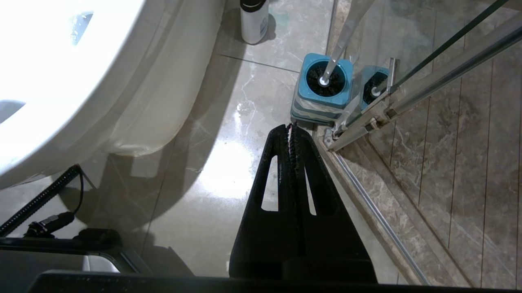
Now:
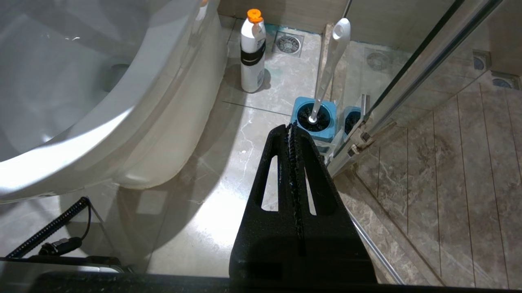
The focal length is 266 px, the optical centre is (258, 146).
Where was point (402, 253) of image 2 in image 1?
[411, 226]
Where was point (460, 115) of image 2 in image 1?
[493, 72]
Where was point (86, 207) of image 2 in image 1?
[78, 175]
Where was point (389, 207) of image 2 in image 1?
[402, 177]
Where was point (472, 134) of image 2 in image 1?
[503, 95]
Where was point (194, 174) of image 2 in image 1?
[191, 140]
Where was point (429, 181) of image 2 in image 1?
[448, 148]
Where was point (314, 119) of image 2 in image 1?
[326, 82]
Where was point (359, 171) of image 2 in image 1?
[372, 137]
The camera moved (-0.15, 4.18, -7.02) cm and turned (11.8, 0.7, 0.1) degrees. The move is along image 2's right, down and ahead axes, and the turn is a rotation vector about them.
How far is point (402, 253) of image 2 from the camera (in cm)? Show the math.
Match in image 1: (411, 226)
Lens distortion: small
Corrected for the turn = (411, 226) rotated by (-11.8, -0.7, -0.1) degrees = (420, 289)
Parallax in y = 289 − 253 = 36 px
Pixels from centre = 289 − 146 = 143 px
Depth = (focal length × move down − pixels from centre × move ahead) ÷ parallax = (266 × 4.18 − 143 × (-7.02)) ÷ 36 = (1111.88 − (-1003.86)) ÷ 36 = 2115.74 ÷ 36 = 58.8 cm
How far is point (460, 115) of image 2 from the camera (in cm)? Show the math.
Match in image 1: (493, 72)
Lens distortion: too large to triangulate
Depth by eye ≈ 78.8 cm
